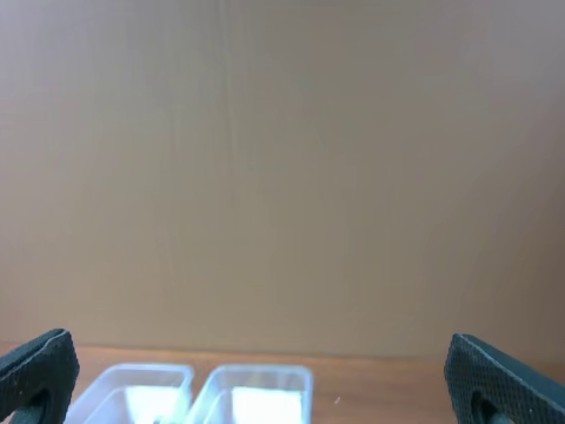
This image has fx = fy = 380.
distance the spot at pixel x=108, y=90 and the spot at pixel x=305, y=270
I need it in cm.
The distance is about 43.6cm.
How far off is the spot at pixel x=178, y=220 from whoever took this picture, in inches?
I'd estimate 25.6in.
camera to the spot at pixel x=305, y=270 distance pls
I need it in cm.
63.4cm.
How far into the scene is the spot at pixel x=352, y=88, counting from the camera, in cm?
Depth: 54.2cm.
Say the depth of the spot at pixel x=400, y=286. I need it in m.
0.614m.
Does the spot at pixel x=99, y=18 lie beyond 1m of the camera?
No.
